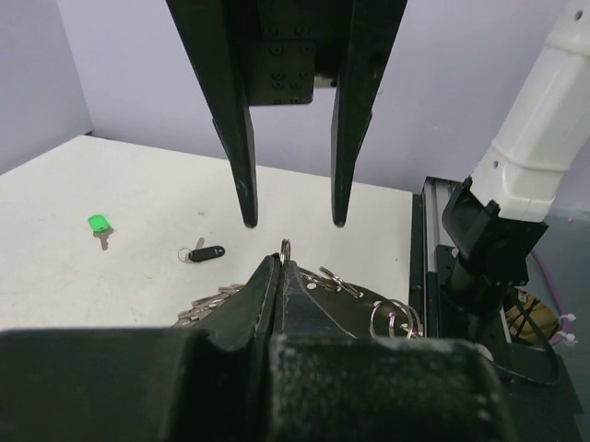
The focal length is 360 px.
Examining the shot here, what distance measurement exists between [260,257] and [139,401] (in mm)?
459

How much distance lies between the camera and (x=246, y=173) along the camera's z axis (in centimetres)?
17.3

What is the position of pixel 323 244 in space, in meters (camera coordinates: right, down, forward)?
(0.043, 0.027, 0.515)

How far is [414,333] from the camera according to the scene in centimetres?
39.6

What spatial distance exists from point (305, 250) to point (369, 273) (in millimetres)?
92

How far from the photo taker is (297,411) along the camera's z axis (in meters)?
0.029

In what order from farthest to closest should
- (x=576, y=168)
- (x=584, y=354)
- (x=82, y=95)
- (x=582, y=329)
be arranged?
1. (x=82, y=95)
2. (x=576, y=168)
3. (x=582, y=329)
4. (x=584, y=354)

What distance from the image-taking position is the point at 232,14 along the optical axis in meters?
0.138

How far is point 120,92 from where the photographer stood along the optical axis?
2.475ft

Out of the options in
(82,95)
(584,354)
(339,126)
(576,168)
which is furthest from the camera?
(82,95)

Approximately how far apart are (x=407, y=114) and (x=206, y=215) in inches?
14.95

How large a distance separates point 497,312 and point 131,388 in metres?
0.459

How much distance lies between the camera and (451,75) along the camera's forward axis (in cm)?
56.9

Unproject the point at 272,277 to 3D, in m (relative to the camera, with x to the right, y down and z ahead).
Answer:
(-0.007, 0.017, 0.118)

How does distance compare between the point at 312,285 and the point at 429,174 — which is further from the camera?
the point at 429,174

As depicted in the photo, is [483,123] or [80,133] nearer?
[483,123]

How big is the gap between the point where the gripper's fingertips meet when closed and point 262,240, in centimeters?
36.9

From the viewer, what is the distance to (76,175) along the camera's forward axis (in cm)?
63.9

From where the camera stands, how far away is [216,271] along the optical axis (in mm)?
464

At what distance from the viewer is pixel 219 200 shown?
0.596m

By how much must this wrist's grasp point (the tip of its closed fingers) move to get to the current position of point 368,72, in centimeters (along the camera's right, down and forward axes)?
(3.7, -8.1, 0.2)

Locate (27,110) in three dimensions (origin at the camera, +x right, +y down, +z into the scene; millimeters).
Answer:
(-494, -214, 665)

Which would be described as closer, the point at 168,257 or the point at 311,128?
the point at 168,257

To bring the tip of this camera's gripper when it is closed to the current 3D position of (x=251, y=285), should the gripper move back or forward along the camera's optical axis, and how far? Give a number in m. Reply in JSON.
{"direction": "back", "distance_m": 0.040}

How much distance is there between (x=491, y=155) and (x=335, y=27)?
0.247 meters

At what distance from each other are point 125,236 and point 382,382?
538 millimetres

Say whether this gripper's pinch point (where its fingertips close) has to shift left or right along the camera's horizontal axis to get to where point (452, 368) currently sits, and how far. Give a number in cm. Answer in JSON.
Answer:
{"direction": "right", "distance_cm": 1.9}
